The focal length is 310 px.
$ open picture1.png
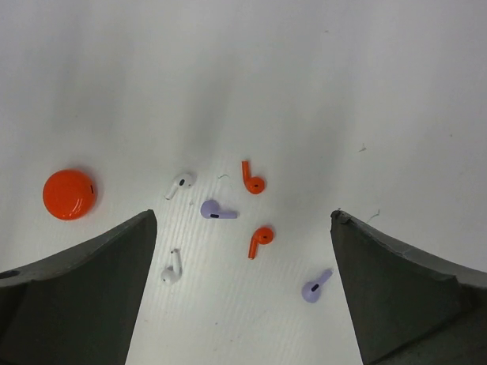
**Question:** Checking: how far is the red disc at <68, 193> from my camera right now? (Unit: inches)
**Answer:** 11.2

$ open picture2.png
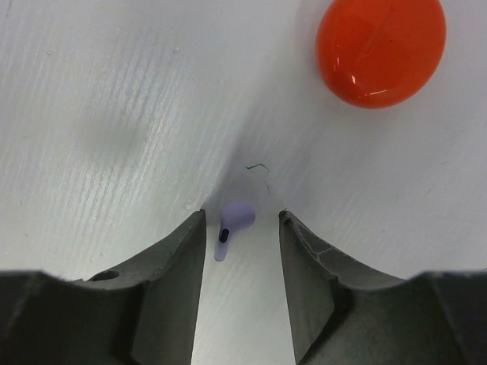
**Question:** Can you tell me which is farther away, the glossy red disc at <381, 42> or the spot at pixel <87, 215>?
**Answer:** spot at pixel <87, 215>

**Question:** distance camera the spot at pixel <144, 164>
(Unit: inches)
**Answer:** 5.7

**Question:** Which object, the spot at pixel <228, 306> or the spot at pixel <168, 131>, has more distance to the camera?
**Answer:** spot at pixel <228, 306>

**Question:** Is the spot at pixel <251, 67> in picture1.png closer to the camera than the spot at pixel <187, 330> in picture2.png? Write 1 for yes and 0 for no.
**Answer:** 0

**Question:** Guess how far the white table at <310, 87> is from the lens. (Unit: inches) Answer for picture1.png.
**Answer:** 10.6

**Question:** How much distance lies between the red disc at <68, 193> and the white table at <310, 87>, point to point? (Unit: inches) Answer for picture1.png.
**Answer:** 9.5

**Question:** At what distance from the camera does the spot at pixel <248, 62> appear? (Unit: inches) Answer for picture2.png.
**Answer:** 5.2

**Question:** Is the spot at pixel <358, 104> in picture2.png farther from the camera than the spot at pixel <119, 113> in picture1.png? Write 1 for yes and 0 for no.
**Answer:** 0

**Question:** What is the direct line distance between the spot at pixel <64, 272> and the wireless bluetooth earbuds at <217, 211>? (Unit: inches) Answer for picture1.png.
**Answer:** 7.9

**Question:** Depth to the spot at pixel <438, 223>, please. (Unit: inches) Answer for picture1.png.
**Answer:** 10.0

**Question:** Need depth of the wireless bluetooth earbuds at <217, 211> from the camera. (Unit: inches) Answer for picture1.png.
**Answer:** 10.9

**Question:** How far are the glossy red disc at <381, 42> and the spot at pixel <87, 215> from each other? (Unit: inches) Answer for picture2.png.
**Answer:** 5.9

